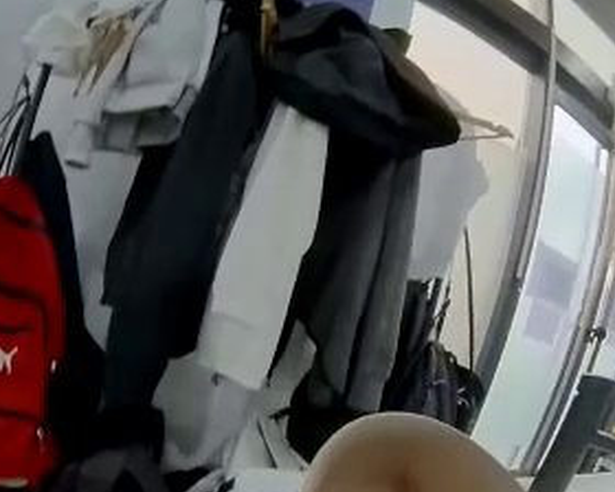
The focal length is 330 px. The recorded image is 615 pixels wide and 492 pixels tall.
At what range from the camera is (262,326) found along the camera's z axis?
1.674ft

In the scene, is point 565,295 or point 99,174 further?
point 565,295

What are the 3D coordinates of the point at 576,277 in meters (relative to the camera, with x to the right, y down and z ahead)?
(1.674, 0.098, 1.770)

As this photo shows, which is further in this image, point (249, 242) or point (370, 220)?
point (370, 220)

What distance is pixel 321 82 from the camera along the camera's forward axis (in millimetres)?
527

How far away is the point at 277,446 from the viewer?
0.773 m

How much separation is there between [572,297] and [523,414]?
78.7 cm

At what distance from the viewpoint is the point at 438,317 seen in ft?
2.807

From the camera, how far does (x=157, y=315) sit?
1.653 ft

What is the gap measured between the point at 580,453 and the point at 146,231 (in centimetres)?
67.4

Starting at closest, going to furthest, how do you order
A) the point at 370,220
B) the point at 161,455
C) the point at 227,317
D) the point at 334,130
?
the point at 227,317 < the point at 334,130 < the point at 370,220 < the point at 161,455

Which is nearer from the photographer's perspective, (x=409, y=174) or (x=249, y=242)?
(x=249, y=242)

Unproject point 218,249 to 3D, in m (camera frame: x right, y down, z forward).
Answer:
(-0.147, 0.002, 0.544)

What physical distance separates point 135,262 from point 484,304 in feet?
5.215

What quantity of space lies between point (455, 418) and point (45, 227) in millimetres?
1059

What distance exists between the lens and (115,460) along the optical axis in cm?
47.3

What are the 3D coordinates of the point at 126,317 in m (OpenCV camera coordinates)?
(-0.299, 0.105, 0.492)

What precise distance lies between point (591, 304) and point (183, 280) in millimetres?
2377

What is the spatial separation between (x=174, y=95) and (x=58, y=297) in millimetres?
421

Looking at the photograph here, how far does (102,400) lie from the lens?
535mm

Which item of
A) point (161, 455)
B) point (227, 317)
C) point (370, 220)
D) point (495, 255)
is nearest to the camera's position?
point (227, 317)

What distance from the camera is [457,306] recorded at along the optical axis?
1.508 metres

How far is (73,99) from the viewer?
2.168 feet
